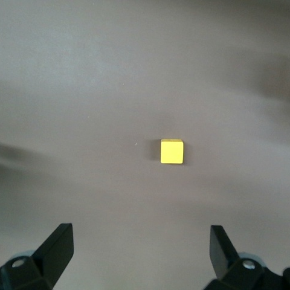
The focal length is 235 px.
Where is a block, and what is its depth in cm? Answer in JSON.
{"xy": [173, 151], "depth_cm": 51.9}
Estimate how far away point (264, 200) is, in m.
0.583
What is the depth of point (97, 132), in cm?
56.8
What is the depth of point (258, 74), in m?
0.542
